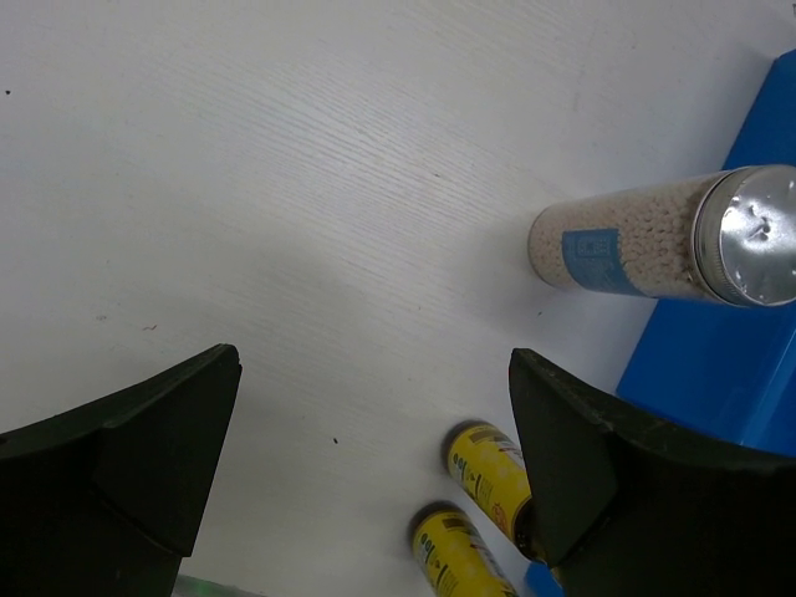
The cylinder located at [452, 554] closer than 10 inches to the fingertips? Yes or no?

Yes

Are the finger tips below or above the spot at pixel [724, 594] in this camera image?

Above

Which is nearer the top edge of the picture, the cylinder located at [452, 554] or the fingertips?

The fingertips

